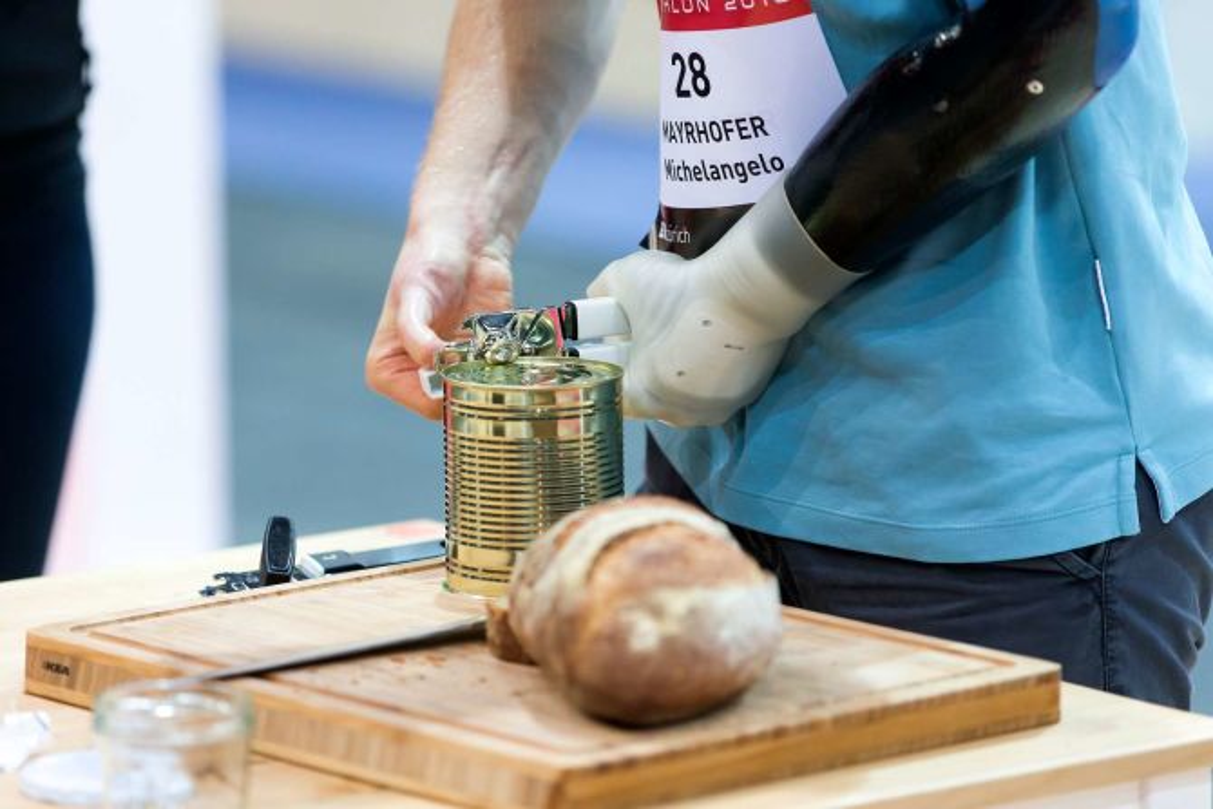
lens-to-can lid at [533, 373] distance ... 6 feet.
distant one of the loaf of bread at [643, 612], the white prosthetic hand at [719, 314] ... The white prosthetic hand.
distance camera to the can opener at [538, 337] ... 6 feet.
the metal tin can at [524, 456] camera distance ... 6 feet.
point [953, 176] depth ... 6 feet.
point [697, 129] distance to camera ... 6 feet.
